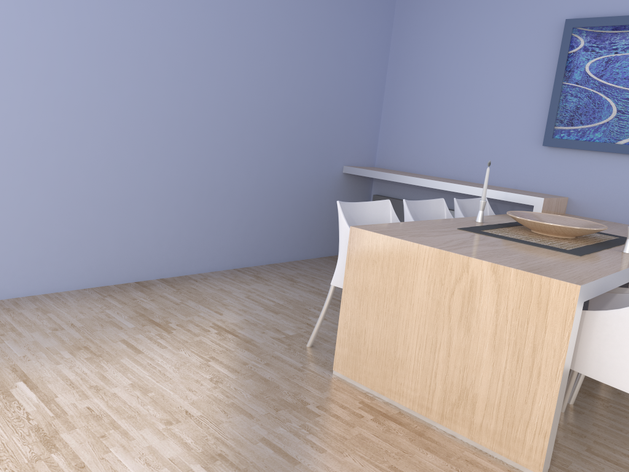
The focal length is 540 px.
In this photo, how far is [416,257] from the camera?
2225 millimetres

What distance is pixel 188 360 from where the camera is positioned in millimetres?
2571

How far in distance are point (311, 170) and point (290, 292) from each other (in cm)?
128

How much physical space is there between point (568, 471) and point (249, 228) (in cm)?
286

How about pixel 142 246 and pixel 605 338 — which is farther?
pixel 142 246

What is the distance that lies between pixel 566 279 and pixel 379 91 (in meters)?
3.55

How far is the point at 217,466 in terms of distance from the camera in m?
1.81

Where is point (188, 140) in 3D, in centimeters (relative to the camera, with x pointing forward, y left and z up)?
(373, 86, 65)

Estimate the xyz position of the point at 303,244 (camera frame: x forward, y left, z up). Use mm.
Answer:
(4769, 94, -73)

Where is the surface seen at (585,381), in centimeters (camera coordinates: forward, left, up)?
(283, -141, -76)

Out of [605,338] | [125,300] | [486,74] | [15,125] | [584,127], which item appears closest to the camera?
[605,338]

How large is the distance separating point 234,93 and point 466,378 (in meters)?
2.67

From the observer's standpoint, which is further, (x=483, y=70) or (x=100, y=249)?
(x=483, y=70)

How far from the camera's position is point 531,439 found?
6.36 feet

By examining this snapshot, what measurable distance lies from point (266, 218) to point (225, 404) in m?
2.33

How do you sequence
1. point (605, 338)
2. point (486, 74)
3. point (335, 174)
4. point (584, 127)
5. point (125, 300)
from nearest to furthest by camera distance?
point (605, 338)
point (125, 300)
point (584, 127)
point (486, 74)
point (335, 174)

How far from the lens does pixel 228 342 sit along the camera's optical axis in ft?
9.29

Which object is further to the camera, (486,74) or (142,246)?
(486,74)

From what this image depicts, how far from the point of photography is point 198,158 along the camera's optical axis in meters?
3.82

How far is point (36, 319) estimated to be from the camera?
2852 millimetres

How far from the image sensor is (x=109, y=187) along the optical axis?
340cm

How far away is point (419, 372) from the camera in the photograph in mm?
2251

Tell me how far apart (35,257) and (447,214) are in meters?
2.49
